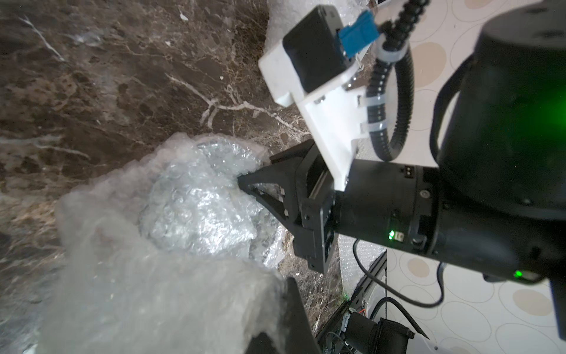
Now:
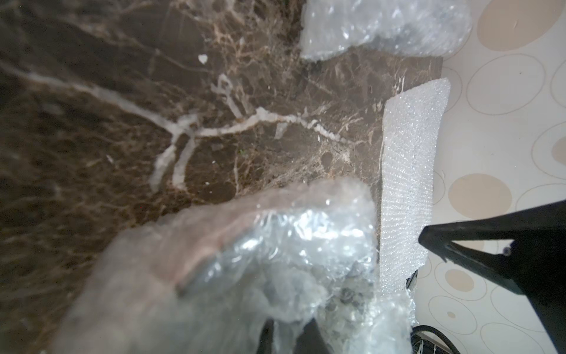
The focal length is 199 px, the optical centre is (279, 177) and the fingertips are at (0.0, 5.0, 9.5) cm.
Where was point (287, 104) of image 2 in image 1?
[259, 102]
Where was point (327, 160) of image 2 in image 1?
[284, 137]
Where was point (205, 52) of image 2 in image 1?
[222, 75]
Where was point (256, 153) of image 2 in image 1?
[243, 122]
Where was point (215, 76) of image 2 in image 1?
[226, 85]
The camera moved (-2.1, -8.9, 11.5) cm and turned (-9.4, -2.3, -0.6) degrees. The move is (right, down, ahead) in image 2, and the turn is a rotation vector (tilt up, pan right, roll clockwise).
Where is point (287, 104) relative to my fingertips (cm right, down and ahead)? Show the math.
Same point in image 1: (259, 102)
Lens distortion: small, but non-square pixels can throw off triangulation
Depth ≈ 12.7 cm
Right of the camera ≈ 0.5 cm
Down from the camera ≈ -4.3 cm
From the fingertips = (right, down, depth) − fingertips = (0.5, -4.3, 12.7) − (0.0, 5.0, 9.5) = (0.5, -9.3, 3.2) cm
If I closed now, would that point be between the fingertips? no
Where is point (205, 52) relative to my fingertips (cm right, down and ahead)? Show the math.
Same point in image 1: (222, 75)
Lens distortion: small, but non-square pixels can throw off triangulation
Depth ≈ 8.8 cm
Right of the camera ≈ -3.3 cm
Down from the camera ≈ -5.2 cm
From the fingertips = (right, down, depth) − fingertips = (-3.3, -5.2, 8.8) − (0.0, 5.0, 9.5) = (-3.3, -10.2, -0.7) cm
If I closed now, would that point be between the fingertips? no
